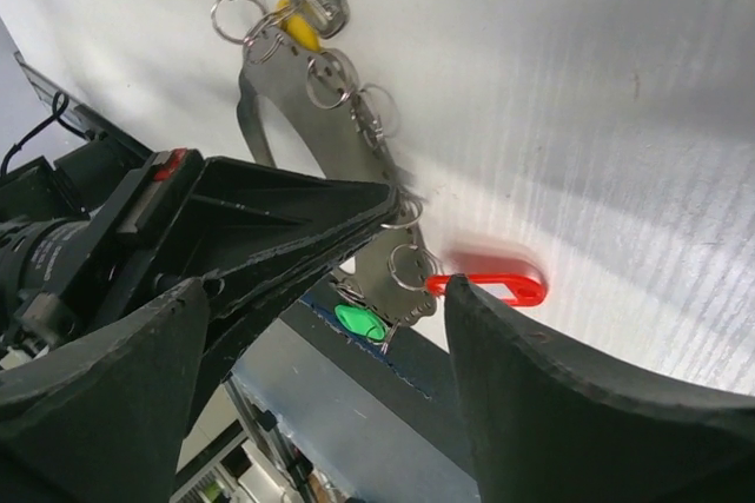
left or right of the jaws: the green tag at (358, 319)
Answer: Right
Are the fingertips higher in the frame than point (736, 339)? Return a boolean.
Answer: True
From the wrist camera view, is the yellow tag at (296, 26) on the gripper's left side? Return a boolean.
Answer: True
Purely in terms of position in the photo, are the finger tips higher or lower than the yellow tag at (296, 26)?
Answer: Lower
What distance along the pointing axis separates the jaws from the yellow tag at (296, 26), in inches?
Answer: Around 4.1 in
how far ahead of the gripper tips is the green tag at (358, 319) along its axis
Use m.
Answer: Around 0.078 m
